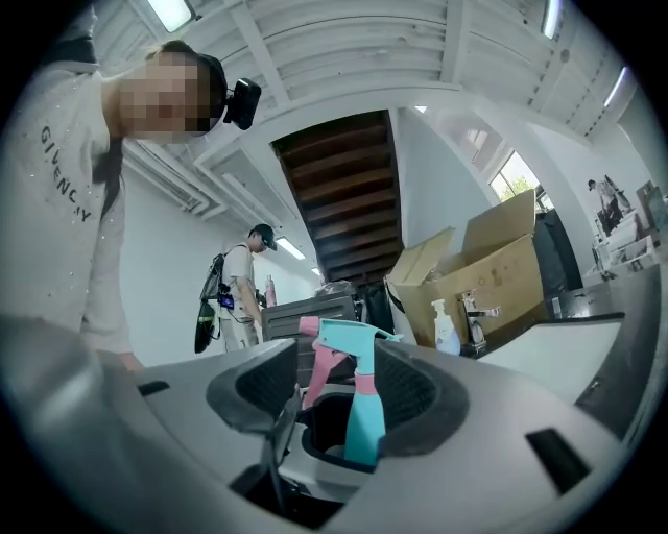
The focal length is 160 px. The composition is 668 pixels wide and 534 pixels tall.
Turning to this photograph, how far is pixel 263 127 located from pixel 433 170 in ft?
4.996

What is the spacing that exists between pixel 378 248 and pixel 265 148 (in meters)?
1.886

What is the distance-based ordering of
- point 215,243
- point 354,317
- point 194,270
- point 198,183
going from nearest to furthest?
point 354,317
point 198,183
point 194,270
point 215,243

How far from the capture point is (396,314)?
1327mm

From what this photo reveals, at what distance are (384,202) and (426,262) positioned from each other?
151.6 cm

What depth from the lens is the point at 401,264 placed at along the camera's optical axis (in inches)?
35.26

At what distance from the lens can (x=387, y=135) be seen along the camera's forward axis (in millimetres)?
1317

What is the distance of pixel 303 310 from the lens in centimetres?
73.8

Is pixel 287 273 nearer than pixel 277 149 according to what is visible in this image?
No

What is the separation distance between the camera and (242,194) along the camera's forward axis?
165.4 cm

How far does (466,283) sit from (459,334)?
0.166 metres

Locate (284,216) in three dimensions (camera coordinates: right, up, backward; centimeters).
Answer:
(-82.5, 82.3, -251.1)

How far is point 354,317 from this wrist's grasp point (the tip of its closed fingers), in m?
0.617

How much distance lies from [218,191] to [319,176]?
123.6 centimetres

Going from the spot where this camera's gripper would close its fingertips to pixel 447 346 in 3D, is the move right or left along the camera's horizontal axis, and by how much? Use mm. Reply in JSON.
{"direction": "right", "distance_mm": 309}

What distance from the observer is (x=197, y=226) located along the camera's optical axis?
5.362 ft

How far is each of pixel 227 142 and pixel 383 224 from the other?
1.988m

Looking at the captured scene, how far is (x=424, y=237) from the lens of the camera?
1658 millimetres

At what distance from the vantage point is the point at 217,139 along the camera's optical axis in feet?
3.659

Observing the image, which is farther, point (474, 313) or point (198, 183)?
point (198, 183)

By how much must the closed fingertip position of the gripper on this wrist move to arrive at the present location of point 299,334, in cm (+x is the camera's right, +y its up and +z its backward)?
(-16.0, -27.8, -60.5)

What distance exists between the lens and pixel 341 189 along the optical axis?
1.685 metres

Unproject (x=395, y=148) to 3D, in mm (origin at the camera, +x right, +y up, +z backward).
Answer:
(655, 1251, -1394)

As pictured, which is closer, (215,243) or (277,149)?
(277,149)

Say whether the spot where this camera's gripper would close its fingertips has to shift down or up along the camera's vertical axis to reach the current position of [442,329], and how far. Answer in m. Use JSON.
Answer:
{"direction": "down", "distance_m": 0.120}

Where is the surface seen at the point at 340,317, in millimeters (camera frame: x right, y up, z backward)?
(32, -239, -698)

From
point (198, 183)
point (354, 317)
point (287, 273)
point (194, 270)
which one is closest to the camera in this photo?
point (354, 317)
